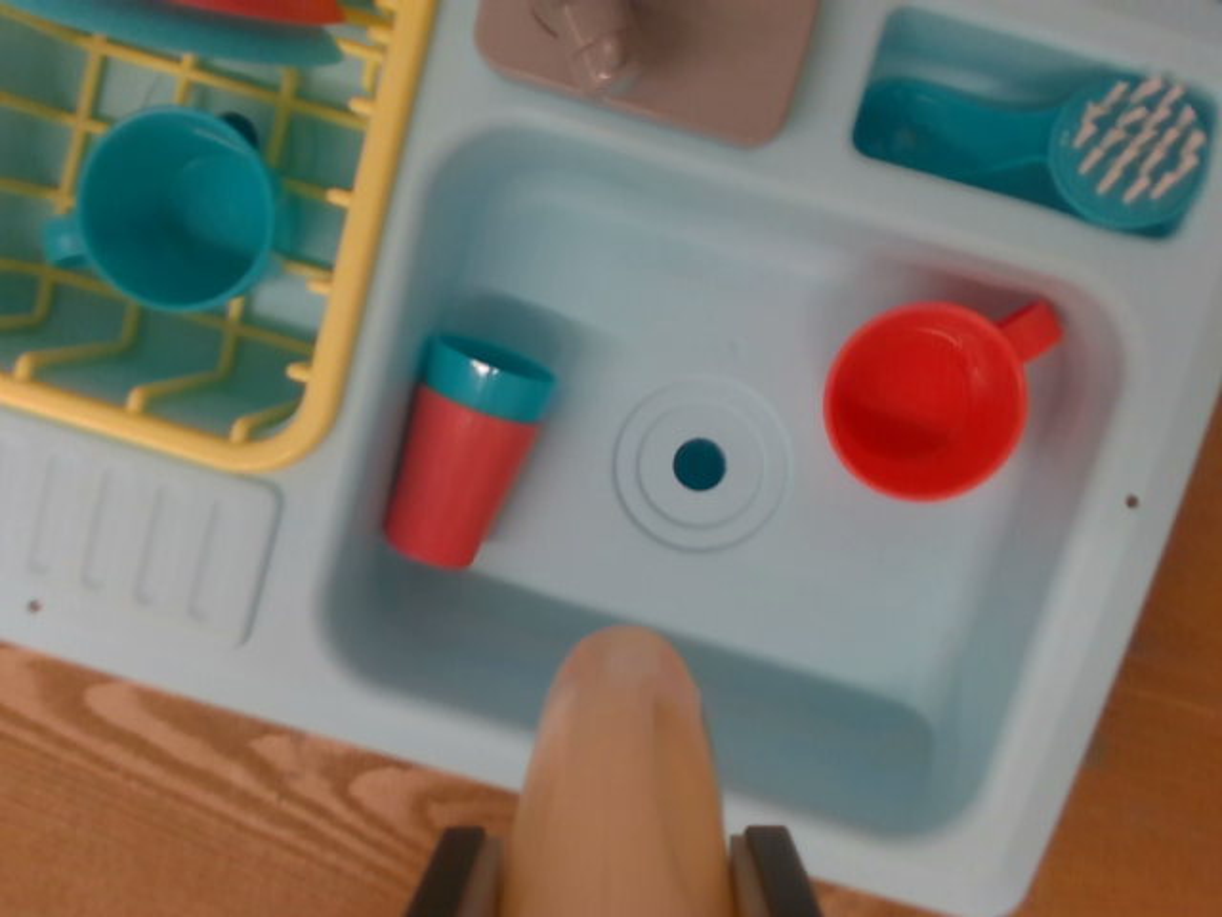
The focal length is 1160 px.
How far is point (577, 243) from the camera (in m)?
0.385
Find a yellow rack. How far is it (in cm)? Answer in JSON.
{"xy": [58, 377], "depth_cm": 34.4}
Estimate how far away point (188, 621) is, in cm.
34.7
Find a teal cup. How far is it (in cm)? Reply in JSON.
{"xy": [176, 214], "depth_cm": 38.0}
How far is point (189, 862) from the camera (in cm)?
47.5
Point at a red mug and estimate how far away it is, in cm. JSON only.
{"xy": [927, 386], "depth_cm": 38.0}
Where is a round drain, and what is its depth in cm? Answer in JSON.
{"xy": [701, 457], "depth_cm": 39.5}
